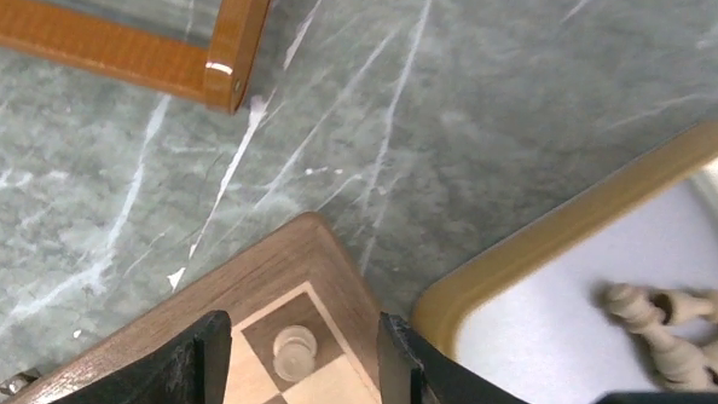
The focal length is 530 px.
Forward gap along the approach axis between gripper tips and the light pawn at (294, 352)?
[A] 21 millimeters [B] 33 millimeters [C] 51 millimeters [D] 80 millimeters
[A] 21 millimeters
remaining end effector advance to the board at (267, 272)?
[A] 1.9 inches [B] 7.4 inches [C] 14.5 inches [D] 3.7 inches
[A] 1.9 inches
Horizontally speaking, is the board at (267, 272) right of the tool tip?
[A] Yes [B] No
[B] No
